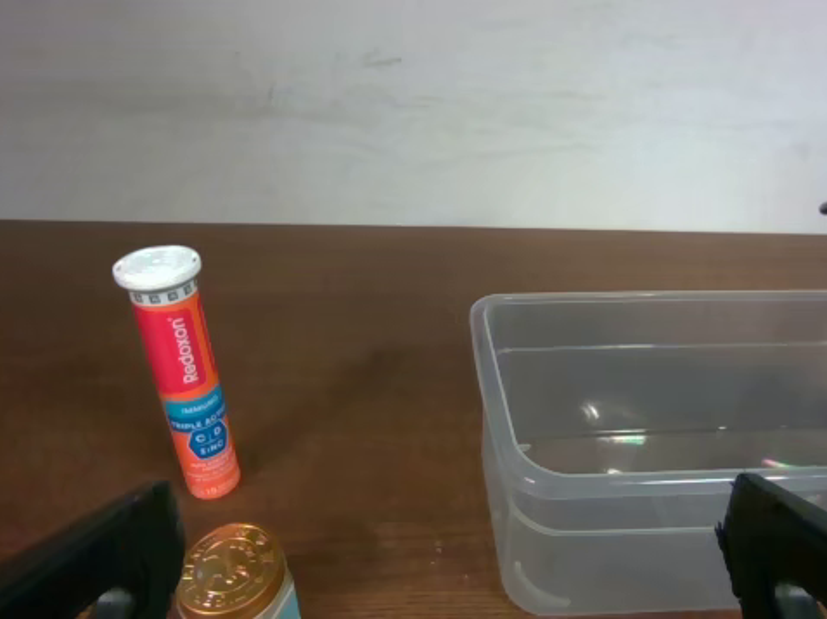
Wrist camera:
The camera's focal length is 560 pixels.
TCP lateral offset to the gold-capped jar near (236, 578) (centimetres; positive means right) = -8.2
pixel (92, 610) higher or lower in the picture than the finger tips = lower
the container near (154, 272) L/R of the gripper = left
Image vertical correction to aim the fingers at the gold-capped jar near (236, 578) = down
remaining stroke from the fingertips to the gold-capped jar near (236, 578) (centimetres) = 7.1
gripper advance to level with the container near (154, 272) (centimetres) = 14.8
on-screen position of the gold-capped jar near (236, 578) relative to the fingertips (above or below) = below
